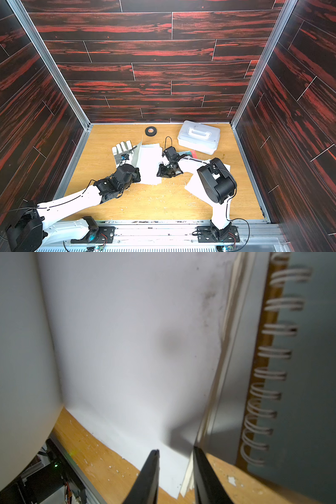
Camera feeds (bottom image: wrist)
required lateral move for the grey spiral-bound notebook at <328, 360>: right
